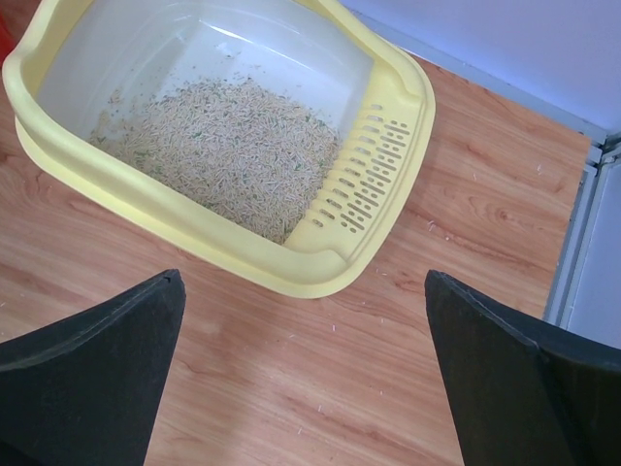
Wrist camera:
[request] how far away is the point at column 439, row 243 from the camera in this shot
In inches, please.
[reply] Roughly 19.7 in.
[request] How far does the camera sit from the point at column 396, row 55 in inches?
[reply] Roughly 16.0 in.
[request] Is the camera more than 10 in away from the point at column 294, row 70? True or false?
[reply] True.
[request] Work out how far the point at column 466, row 225 is from the camera's viewpoint. In inches, please.
[reply] Roughly 20.1 in.
[request] I need to know: is the point at column 306, row 296 over 9.8 in from the camera? True or false?
[reply] True.
[request] Camera distance of the point at column 174, row 23 in inches?
[reply] Roughly 19.2 in.
